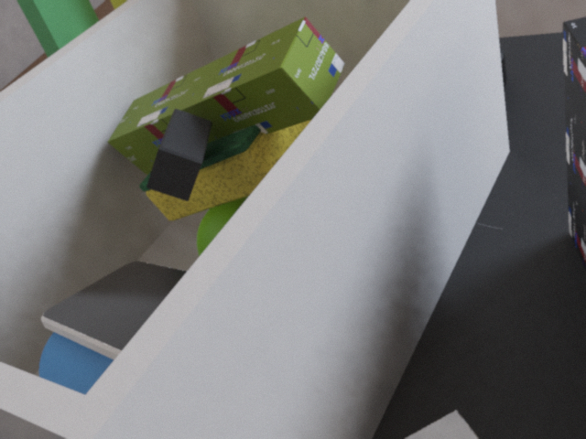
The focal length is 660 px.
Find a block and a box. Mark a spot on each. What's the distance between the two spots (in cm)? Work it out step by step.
Block: at (179, 155), depth: about 36.5 cm
Box: at (238, 91), depth: about 39.0 cm
Difference in the image plane: about 5.0 cm
Depth difference = 39.0 - 36.5 = 2.5 cm
Distance = sqrt(difference in the image plane^2 + depth difference^2) = sqrt(5.0^2 + 2.5^2) = 5.6 cm
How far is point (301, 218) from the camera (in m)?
0.27
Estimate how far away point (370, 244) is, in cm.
32.7
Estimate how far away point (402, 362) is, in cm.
38.1
